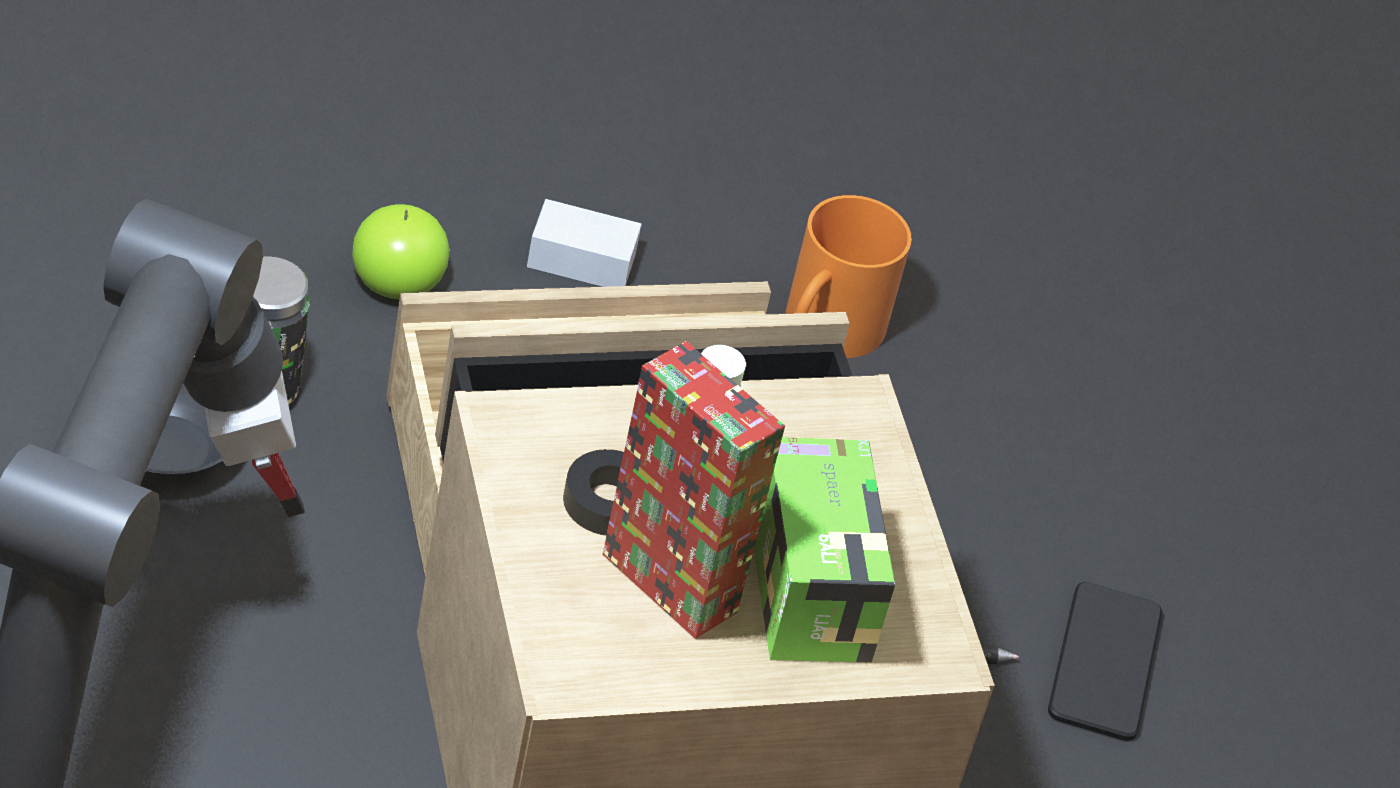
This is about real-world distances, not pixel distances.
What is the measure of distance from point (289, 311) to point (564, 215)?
0.324 m

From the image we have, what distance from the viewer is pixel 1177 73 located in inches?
124.31

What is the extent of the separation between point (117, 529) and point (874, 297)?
3.077ft

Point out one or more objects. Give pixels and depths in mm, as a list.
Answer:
- mug (852, 267): 2749 mm
- phone (1105, 661): 2621 mm

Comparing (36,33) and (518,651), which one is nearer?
(518,651)

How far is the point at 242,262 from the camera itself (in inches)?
87.61

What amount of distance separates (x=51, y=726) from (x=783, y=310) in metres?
0.952

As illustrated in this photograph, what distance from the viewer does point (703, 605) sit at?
2214mm

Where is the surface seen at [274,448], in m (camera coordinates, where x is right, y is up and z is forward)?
(-0.294, -0.038, 2.367)

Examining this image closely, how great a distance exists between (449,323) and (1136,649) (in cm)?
58.4

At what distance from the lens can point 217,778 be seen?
2.419 m

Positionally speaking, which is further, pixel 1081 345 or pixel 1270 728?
pixel 1081 345

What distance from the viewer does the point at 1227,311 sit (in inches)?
115.66

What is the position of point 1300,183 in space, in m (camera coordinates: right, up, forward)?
(0.539, 0.189, 3.074)

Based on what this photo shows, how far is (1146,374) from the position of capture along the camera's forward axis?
112.83 inches

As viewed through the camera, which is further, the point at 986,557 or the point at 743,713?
the point at 986,557

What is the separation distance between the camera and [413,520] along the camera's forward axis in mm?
2619

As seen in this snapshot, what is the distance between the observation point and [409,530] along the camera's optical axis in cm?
261.1
